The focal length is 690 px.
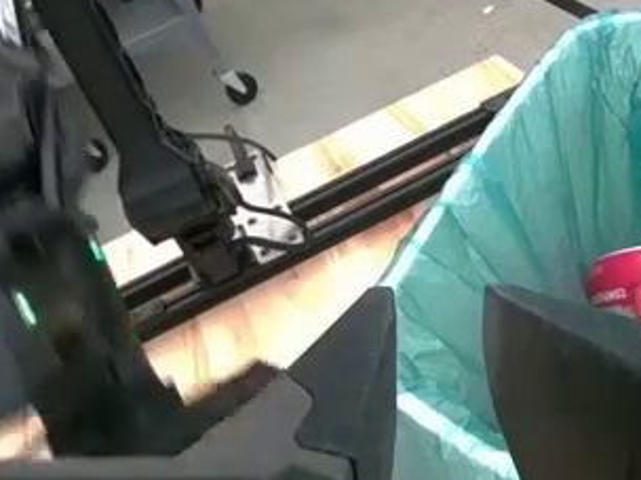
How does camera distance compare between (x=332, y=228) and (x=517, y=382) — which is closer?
(x=517, y=382)

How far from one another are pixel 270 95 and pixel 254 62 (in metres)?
0.320

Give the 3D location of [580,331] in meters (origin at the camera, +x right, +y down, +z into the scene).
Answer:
(0.028, 0.010, 0.073)

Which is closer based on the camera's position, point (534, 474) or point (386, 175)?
point (534, 474)

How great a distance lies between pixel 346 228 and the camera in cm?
68.5

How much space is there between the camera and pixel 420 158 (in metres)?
0.724

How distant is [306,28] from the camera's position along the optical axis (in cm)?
285.7

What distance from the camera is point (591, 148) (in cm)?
31.3

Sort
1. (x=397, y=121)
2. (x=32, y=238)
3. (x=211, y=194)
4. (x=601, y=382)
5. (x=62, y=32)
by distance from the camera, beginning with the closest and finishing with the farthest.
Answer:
(x=601, y=382), (x=32, y=238), (x=62, y=32), (x=211, y=194), (x=397, y=121)

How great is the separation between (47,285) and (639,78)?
27.4 centimetres

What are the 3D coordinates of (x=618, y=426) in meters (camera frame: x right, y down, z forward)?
(0.028, 0.018, 0.064)

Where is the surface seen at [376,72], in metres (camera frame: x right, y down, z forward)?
(0.203, -0.604, 2.420)

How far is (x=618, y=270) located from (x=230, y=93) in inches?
92.68

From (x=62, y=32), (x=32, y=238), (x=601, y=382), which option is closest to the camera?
(x=601, y=382)

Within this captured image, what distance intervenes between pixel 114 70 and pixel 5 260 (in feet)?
0.969

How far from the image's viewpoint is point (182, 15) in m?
2.360

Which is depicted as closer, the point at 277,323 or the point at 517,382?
the point at 517,382

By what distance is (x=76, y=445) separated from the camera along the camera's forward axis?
11.88 inches

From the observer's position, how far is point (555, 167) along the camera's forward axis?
0.294 m

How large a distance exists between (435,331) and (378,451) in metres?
0.150

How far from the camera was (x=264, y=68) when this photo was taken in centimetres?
271.0

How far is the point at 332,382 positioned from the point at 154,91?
2.947 m

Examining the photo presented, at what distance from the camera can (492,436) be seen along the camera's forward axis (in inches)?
6.96
